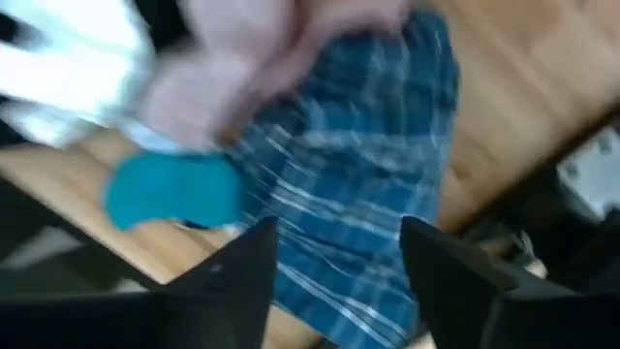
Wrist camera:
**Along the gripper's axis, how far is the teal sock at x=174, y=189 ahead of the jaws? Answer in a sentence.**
Projected onto the approach axis, the distance from the fingertips to the teal sock at x=174, y=189 comes to 20.3 cm.

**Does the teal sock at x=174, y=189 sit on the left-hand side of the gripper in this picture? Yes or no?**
Yes.

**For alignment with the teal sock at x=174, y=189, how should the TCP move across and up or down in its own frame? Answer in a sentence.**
To center the teal sock at x=174, y=189 on the tool axis, the gripper moves 15.8 cm to the left and 7.2 cm down.

